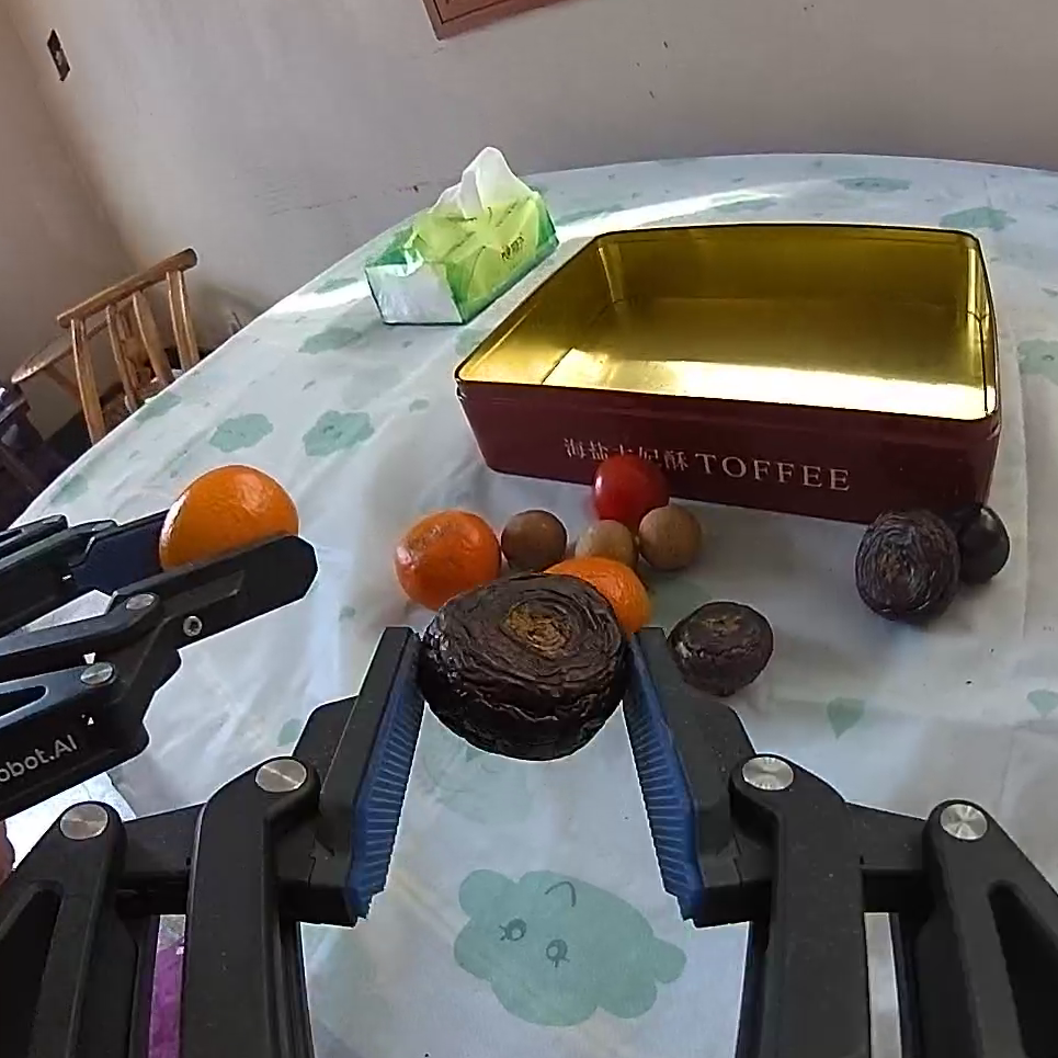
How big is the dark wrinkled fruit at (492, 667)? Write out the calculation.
Real span ≈ 3.5 cm
Endpoints: (419, 667), (625, 667)
Span in the image = 625 - 419 = 206 px
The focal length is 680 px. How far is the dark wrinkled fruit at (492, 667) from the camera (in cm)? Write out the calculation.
Depth = focal length * real span / span in the image = 680 * 3.5 / 206 = 11.6 cm
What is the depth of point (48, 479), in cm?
177.3
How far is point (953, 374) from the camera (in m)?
0.280
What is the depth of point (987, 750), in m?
0.150
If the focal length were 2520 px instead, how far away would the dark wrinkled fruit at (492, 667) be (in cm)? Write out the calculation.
Depth = focal length * real span / span in the image = 2520 * 3.5 / 206 = 42.8 cm
